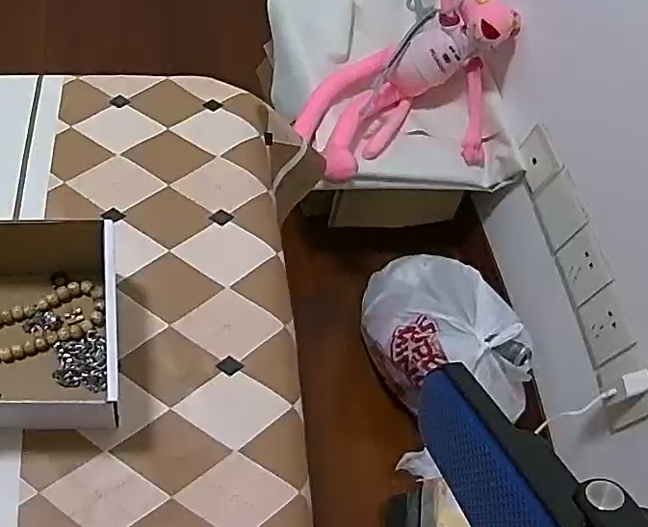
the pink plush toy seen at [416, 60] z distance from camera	35.2 in
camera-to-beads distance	14.5 in
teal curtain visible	Nope
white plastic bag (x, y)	[446, 338]
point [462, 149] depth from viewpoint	36.0 in
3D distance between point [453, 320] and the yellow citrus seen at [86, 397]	Not in view
